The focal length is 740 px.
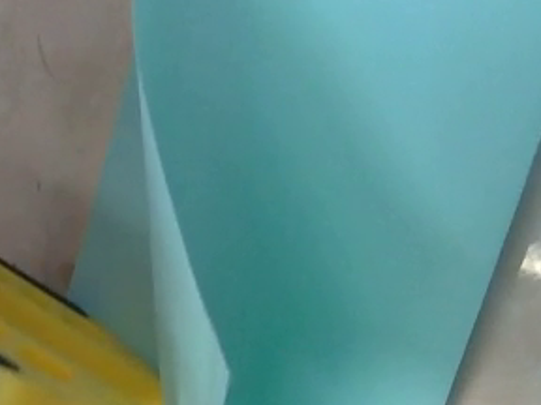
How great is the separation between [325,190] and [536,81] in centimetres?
3.7

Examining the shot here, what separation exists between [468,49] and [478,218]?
26 millimetres

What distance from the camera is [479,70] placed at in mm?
119

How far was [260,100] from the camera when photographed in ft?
0.467

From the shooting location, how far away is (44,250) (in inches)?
6.92

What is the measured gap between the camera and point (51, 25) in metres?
0.180

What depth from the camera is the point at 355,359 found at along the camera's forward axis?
0.415 ft

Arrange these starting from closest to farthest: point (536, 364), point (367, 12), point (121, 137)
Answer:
point (536, 364) → point (367, 12) → point (121, 137)

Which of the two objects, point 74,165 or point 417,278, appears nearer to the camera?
point 417,278

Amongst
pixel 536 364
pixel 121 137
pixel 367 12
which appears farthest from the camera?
pixel 121 137

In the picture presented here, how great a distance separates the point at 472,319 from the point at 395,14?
5.1cm

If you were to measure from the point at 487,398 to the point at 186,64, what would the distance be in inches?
3.38

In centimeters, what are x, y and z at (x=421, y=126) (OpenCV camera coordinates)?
(2.4, -1.2, 12.4)

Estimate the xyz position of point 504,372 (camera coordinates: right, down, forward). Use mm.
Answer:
(34, 25, 113)

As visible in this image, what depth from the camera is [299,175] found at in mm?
136

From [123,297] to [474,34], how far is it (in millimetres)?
87

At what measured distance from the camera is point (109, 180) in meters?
0.164

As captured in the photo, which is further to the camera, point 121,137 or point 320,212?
point 121,137

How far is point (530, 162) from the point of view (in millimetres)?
114

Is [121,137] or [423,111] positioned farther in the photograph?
[121,137]

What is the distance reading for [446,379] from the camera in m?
0.118

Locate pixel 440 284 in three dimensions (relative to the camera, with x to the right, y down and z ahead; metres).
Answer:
(0.026, 0.013, 0.120)
